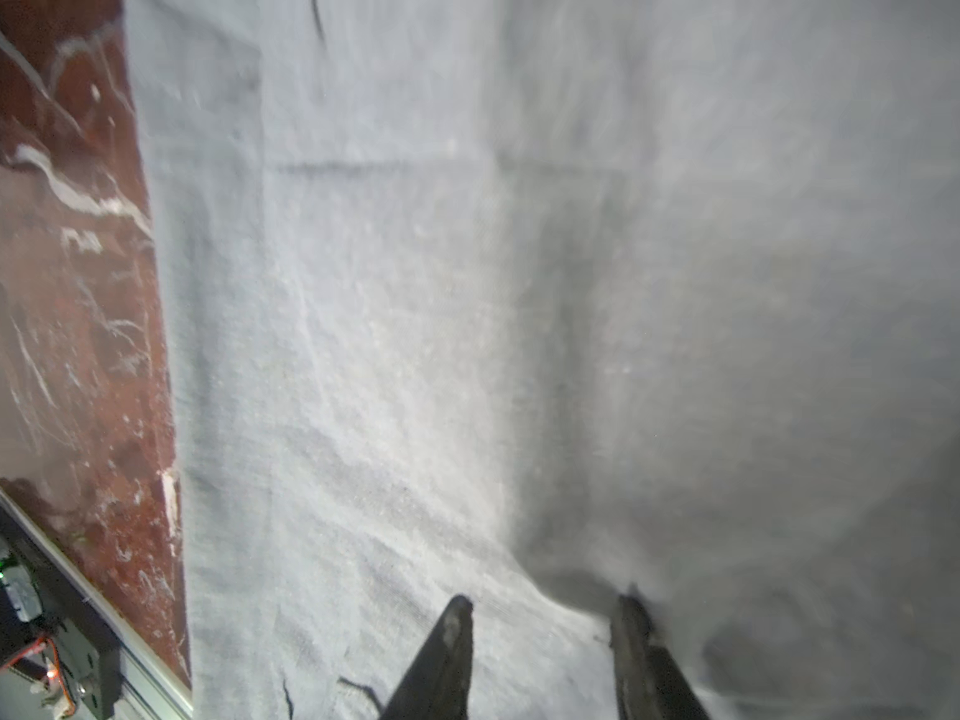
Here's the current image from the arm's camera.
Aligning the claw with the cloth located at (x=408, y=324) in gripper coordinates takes 29 mm left and 53 mm up.
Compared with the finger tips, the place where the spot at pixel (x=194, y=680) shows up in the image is lower.
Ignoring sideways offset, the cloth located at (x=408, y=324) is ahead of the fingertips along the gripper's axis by 32 mm.
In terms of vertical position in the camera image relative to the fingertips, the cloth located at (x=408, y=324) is further up.
